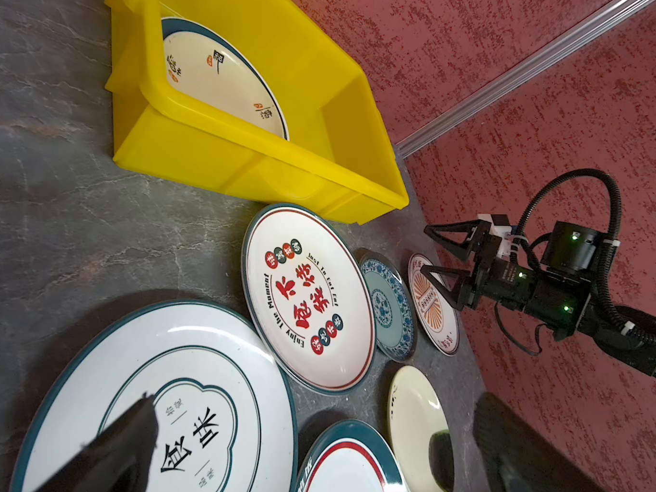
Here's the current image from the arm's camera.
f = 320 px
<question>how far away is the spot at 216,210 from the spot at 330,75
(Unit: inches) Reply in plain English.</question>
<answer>Taking depth into account, the spot at 330,75 and the spot at 216,210 are 12.4 inches apart.</answer>
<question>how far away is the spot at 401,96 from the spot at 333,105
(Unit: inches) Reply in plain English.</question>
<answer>Taking depth into account, the spot at 333,105 and the spot at 401,96 are 10.7 inches apart.</answer>
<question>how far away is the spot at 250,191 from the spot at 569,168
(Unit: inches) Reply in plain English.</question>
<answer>Taking depth into account, the spot at 569,168 and the spot at 250,191 are 28.5 inches apart.</answer>
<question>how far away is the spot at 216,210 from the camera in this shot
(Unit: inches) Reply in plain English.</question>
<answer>From where the picture was taken, the spot at 216,210 is about 12.5 inches away.</answer>
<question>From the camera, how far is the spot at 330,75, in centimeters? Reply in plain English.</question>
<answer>The distance between the lens and the spot at 330,75 is 50.8 centimeters.</answer>
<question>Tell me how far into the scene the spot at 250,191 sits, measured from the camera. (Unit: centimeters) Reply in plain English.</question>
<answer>The spot at 250,191 is at a depth of 33.3 centimeters.</answer>
